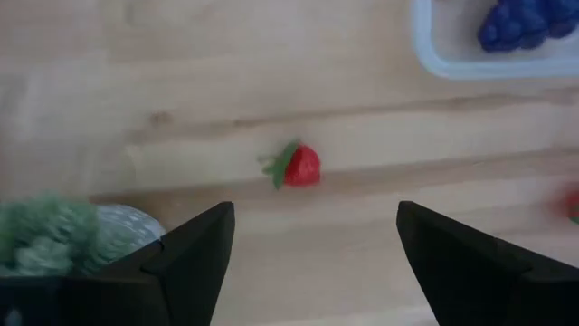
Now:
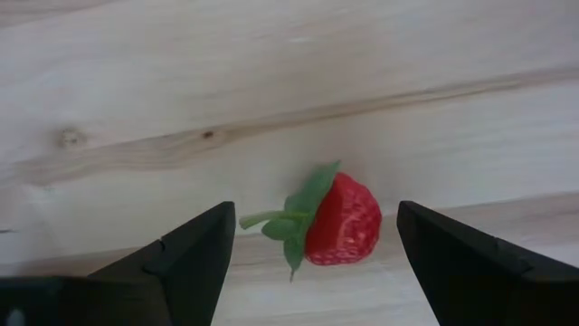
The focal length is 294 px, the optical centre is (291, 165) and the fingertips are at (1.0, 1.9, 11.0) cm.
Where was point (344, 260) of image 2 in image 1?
[303, 181]
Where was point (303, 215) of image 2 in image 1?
[283, 162]
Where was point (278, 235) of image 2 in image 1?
[270, 172]
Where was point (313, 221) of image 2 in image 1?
[289, 162]
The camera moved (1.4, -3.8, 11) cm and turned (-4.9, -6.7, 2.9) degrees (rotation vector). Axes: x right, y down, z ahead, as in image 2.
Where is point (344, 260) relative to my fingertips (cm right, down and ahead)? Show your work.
In image 1: (303, 181)
Lens distortion: small
Without the rotation = (303, 181) rotated by (4.9, 6.7, -2.9) degrees = (338, 154)
Parallax in y = 154 - 260 = -106 px
Pixels from centre = 154 - 165 = -11 px
Depth = (focal length · move down - pixels from centre · move ahead) / parallax = (294 · (-3.8) - (-11) · 11) / (-106) = (-1117.2 - (-121)) / (-106) = -996.2 / (-106) = 9.4 cm
Right of the camera = (x - centre x) · depth / focal length = (344 - 291) · 9.4 / 294 = 1.7 cm
Down from the camera = (y - centre y) · depth / focal length = (260 - 165) · 9.4 / 294 = 3.0 cm
From the fingertips = (right, down, depth) - fingertips = (1.7, 3.0, 9.4) - (1.0, 1.9, 11.0) = (0.7, 1.1, -1.6) cm
Between the fingers? yes
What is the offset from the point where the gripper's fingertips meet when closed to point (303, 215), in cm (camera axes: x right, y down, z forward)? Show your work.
In image 1: (283, 162)
Lens distortion: small
Without the rotation = (283, 162) rotated by (4.9, 6.7, -2.9) degrees = (317, 136)
Parallax in y = 136 - 215 = -79 px
Pixels from centre = 136 - 165 = -29 px
Depth = (focal length · move down - pixels from centre · move ahead) / parallax = (294 · (-3.8) - (-29) · 11) / (-79) = (-1117.2 - (-319)) / (-79) = -798.2 / (-79) = 10.1 cm
Right of the camera = (x - centre x) · depth / focal length = (303 - 291) · 10.1 / 294 = 0.4 cm
Down from the camera = (y - centre y) · depth / focal length = (215 - 165) · 10.1 / 294 = 1.7 cm
From the fingertips = (right, down, depth) - fingertips = (0.4, 1.7, 10.1) - (1.0, 1.9, 11.0) = (-0.6, -0.2, -0.9) cm
Between the fingers? yes
